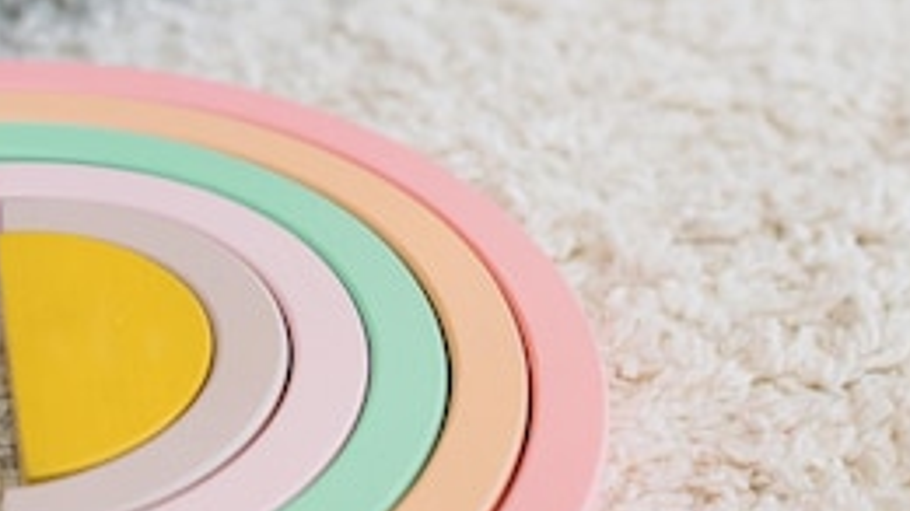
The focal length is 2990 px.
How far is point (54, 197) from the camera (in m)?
0.87
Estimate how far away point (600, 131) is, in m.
0.97
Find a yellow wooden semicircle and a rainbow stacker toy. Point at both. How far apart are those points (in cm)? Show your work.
Yellow wooden semicircle: at (92, 348), depth ≈ 81.3 cm
Rainbow stacker toy: at (264, 463), depth ≈ 77.6 cm
Offset across the image ≈ 5.4 cm
Depth offset = 81.3 - 77.6 = 3.7 cm
Straight-line distance = √(offset across the image² + depth offset²) = √(5.4² + 3.7²) = 6.5 cm
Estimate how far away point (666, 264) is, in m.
0.91
